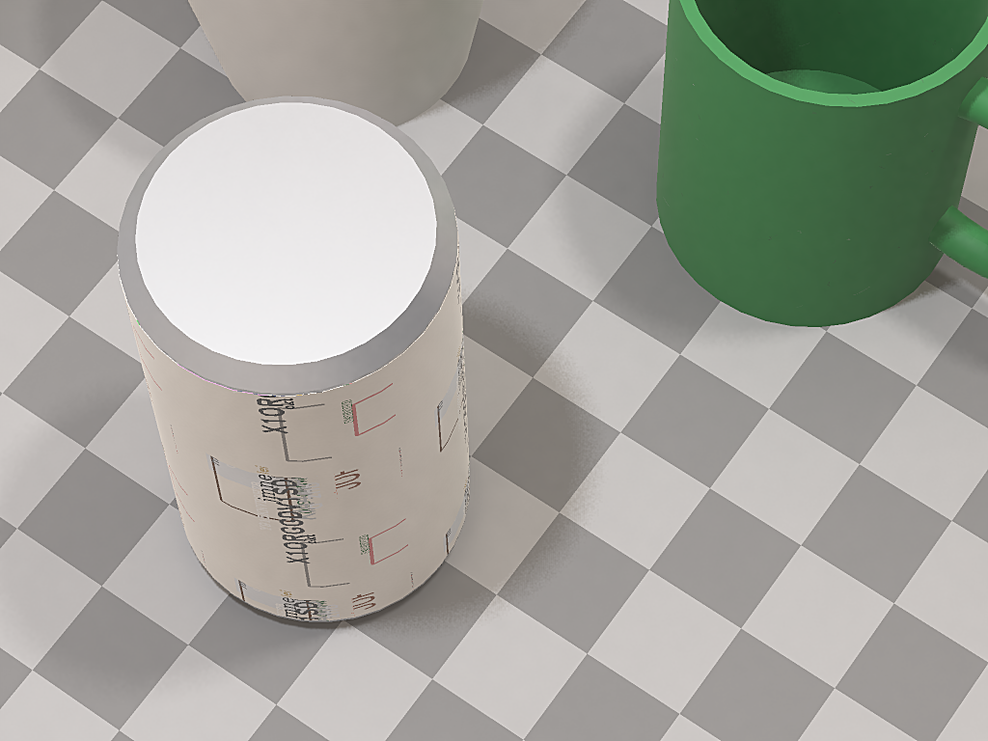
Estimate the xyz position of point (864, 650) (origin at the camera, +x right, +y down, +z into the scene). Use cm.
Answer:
(8.2, 6.2, 67.5)

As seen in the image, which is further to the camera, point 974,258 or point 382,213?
point 974,258

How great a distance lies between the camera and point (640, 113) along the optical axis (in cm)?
73.9

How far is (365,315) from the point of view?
577mm

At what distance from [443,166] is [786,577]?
5.23 inches

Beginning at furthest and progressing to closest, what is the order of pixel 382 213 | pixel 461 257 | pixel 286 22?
1. pixel 461 257
2. pixel 286 22
3. pixel 382 213

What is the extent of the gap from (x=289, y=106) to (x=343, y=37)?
0.086 metres

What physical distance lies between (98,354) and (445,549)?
3.87 inches

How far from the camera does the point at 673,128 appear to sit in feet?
2.228

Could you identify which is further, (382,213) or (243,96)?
(243,96)

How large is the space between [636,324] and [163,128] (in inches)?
4.96

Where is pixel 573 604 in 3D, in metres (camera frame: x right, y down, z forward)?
(0.018, 0.052, 0.681)

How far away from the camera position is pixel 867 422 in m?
0.701

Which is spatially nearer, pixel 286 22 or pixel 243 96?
pixel 286 22

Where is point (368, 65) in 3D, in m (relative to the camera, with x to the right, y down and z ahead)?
(-0.029, -0.070, 0.697)

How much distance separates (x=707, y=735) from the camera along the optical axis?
66.7cm

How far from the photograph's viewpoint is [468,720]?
0.669 m

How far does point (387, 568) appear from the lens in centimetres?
65.9

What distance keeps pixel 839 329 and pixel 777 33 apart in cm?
7.3

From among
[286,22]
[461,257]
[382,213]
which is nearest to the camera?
[382,213]

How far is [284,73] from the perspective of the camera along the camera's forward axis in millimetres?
704

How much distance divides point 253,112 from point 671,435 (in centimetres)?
15.0

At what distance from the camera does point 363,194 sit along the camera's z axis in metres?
0.589
